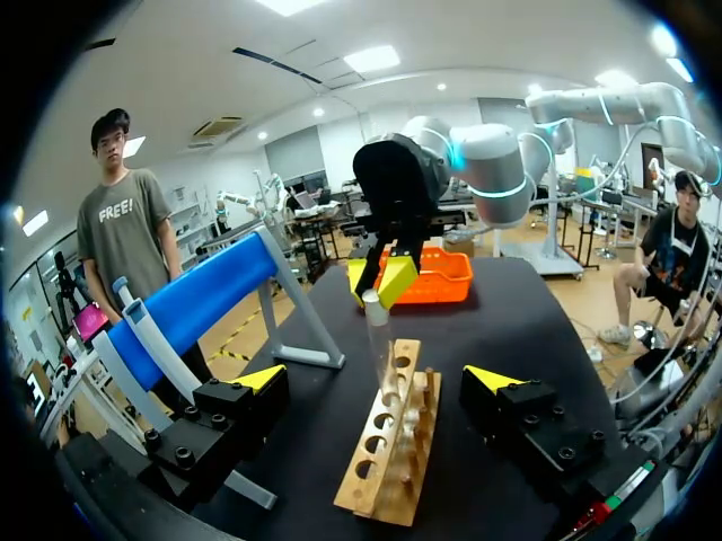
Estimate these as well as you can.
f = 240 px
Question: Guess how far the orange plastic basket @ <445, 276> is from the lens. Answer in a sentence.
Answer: It's 501 mm away.

